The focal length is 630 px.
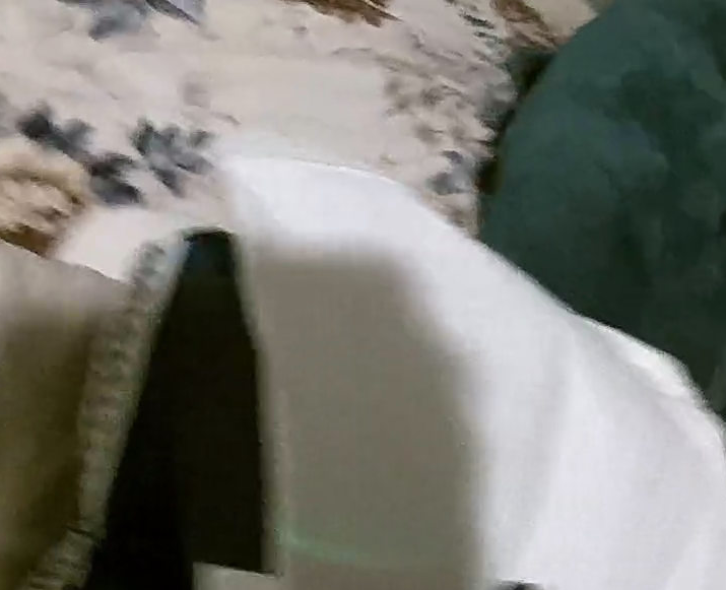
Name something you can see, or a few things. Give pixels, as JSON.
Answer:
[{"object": "white garment", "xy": [493, 443]}, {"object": "black garment", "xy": [180, 443]}]

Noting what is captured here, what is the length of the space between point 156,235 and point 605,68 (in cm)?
41.3

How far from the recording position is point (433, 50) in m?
0.549

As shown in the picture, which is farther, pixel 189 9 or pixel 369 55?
pixel 369 55

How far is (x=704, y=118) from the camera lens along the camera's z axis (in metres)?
0.508

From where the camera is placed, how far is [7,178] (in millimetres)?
279

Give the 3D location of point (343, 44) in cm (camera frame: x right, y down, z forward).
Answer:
(-1.1, -20.3, 47.6)

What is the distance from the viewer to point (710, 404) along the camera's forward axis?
46.9cm

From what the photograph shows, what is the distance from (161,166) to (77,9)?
13.8cm

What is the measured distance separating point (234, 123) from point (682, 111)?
0.392 metres

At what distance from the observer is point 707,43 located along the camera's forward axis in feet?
1.798

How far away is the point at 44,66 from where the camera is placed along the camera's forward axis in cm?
31.8

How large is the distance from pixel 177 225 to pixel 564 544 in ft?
0.846

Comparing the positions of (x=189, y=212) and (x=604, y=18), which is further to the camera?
(x=604, y=18)

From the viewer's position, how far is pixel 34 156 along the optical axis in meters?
0.292

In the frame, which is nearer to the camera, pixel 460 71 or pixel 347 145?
pixel 347 145

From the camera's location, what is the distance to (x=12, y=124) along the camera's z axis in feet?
0.961

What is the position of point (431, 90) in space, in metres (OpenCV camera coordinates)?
(0.060, -0.176, 0.515)
